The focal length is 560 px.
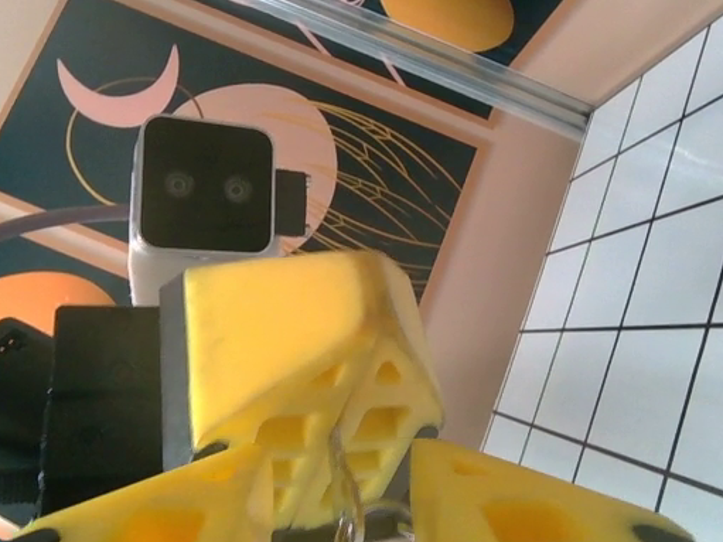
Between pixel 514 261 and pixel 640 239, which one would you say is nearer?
pixel 640 239

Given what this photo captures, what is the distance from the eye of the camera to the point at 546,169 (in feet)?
2.611

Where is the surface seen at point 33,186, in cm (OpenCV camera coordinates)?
(-42.9, -11.1, 70.1)

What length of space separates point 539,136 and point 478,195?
127 millimetres

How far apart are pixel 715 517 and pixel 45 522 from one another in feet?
1.184

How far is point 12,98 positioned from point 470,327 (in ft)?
2.236

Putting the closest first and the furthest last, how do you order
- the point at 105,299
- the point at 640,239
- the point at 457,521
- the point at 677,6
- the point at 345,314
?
1. the point at 457,521
2. the point at 345,314
3. the point at 640,239
4. the point at 677,6
5. the point at 105,299

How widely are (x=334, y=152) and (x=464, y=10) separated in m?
0.240

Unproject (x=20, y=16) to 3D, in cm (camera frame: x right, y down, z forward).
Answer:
(-46.4, -34.7, 72.3)

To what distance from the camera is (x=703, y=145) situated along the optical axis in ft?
1.525

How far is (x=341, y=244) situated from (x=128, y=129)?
32.6 centimetres

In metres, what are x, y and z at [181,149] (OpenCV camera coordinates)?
(-0.056, -0.038, 0.170)

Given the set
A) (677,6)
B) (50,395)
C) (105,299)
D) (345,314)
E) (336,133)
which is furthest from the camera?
(336,133)

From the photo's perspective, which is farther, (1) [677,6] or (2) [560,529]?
(1) [677,6]

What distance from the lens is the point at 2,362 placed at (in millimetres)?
195

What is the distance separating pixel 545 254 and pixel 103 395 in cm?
68.2

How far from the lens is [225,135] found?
0.578 feet

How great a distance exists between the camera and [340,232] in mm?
753

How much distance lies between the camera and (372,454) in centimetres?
11.2

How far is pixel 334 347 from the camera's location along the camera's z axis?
87mm

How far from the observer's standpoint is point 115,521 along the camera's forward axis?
6.6 cm

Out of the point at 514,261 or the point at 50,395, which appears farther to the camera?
the point at 514,261

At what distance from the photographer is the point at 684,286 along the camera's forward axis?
1.377 feet
